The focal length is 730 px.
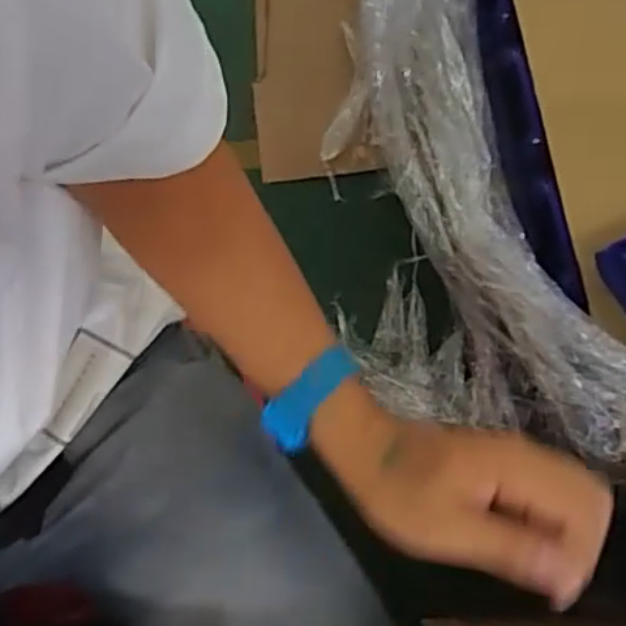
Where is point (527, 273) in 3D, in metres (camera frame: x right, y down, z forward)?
(0.226, -0.044, 0.796)

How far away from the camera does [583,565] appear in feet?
1.159

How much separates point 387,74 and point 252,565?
723 mm

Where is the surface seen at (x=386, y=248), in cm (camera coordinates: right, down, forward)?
(12.0, -11.1, 124.0)

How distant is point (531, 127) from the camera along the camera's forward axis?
904mm

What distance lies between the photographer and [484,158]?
2.824 feet

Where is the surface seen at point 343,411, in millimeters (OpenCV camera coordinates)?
(15, 53, 402)

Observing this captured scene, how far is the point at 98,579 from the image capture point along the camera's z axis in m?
0.505

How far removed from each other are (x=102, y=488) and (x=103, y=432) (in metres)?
0.035

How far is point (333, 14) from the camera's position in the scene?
1.255 m

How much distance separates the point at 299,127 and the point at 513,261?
565 millimetres

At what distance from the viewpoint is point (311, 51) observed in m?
1.253

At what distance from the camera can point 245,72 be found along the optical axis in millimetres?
1261

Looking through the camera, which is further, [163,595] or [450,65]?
[450,65]

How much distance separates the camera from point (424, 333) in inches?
44.27

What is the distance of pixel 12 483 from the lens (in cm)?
44.4

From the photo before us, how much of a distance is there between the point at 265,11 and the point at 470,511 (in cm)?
113.2

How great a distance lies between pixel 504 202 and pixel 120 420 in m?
0.621

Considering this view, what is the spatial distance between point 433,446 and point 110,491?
0.691 feet
